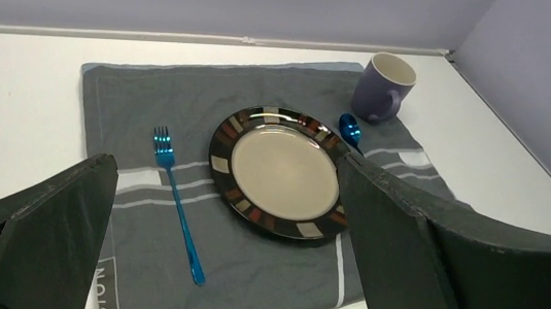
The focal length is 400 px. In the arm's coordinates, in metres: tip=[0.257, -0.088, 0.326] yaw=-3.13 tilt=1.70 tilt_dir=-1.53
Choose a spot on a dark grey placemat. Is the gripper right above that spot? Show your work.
Dark grey placemat: at (264, 282)
Spot straight below the gripper: below the image
Error right in the image: about 0.111 m
Error up in the image: about 0.099 m
Image right, in the arm's axes = (cos(yaw), sin(yaw)) = (cos(-3.13), sin(-3.13)) = (-1.000, -0.012)
Image up, in the arm's axes = (-sin(yaw), cos(yaw)) = (0.012, -1.000)
Move = error right * image right + error up * image up = 0.111 * (-1.000, -0.012) + 0.099 * (0.012, -1.000) = (-0.110, -0.100) m
Goal = tip + move = (0.257, -0.088) + (-0.110, -0.100) = (0.147, -0.188) m
Length of the move = sqrt((-0.110)^2 + (-0.100)^2) = 0.149 m
Lined up (within 0.02 m)? 0.149 >= 0.02, so no
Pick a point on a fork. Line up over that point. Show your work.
Fork: at (163, 149)
Spot straight below the gripper: below the image
Error right in the image: about -0.024 m
Error up in the image: about 0.256 m
Image right, in the arm's axes = (cos(yaw), sin(yaw)) = (cos(-3.13), sin(-3.13)) = (-1.000, -0.012)
Image up, in the arm's axes = (-sin(yaw), cos(yaw)) = (0.012, -1.000)
Move = error right * image right + error up * image up = -0.024 * (-1.000, -0.012) + 0.256 * (0.012, -1.000) = (0.027, -0.256) m
Goal = tip + move = (0.257, -0.088) + (0.027, -0.256) = (0.284, -0.344) m
Length of the move = sqrt(0.027^2 + (-0.256)^2) = 0.257 m
Already lined up (within 0.02 m)? 0.257 >= 0.02, so no
